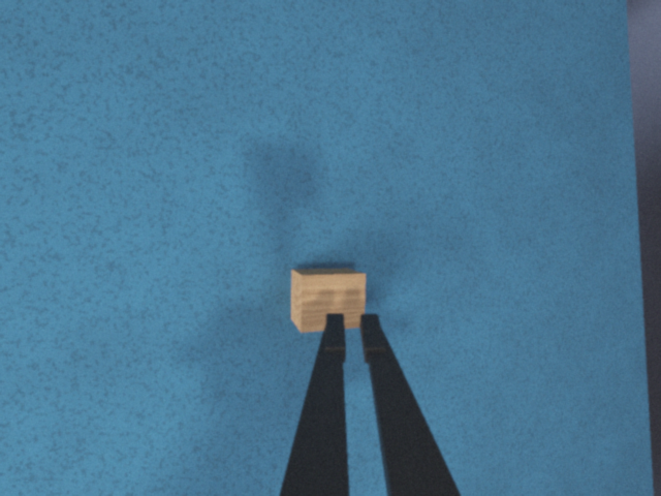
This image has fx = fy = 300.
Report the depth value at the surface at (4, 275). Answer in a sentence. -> The depth is 0.131 m.
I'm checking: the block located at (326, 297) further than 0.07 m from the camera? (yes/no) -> yes
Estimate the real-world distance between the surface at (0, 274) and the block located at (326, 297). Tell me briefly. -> approx 0.144 m
